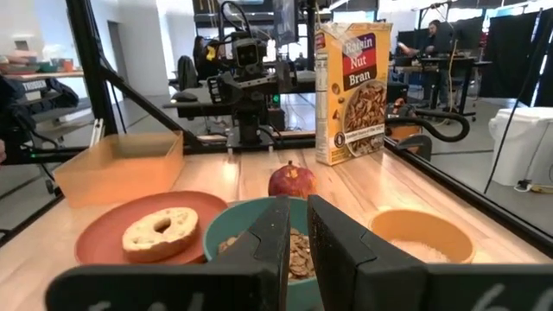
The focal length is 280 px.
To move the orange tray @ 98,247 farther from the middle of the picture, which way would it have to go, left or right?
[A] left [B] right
A
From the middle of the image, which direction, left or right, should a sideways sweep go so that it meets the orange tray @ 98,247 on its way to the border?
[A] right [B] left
B
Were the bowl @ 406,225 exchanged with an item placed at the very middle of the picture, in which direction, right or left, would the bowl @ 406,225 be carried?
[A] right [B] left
B
